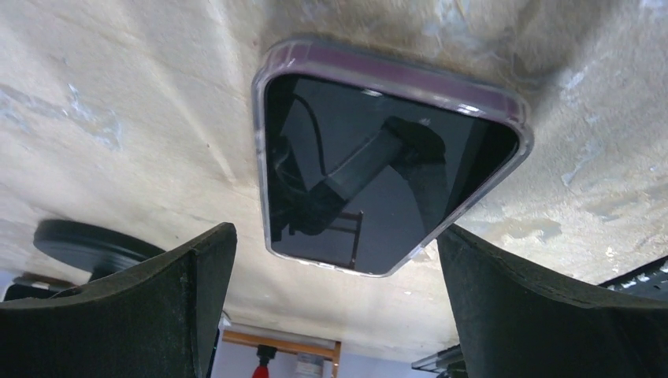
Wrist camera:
> To get my fingers lined up with the phone, which way and how far do I move sideways?
1.5 cm right, approximately.
